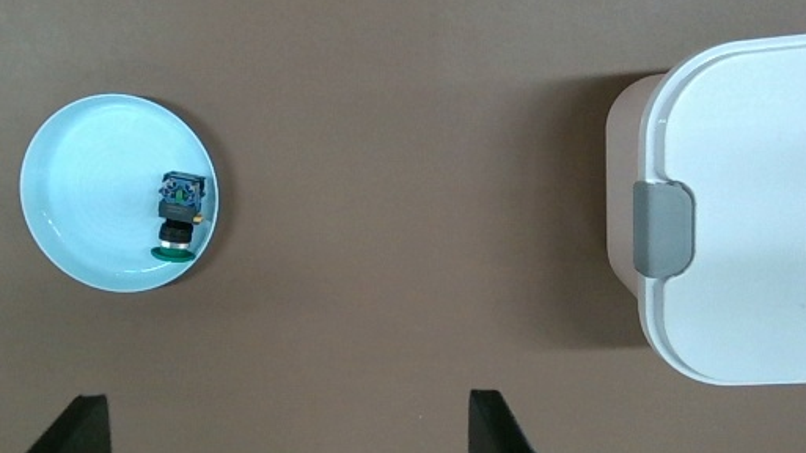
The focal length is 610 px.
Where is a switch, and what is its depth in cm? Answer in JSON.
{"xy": [181, 216], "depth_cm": 54.3}
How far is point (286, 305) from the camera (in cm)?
58.3
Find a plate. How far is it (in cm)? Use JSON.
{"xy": [84, 189], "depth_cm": 57.3}
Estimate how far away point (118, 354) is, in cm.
60.0
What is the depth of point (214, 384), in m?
0.60
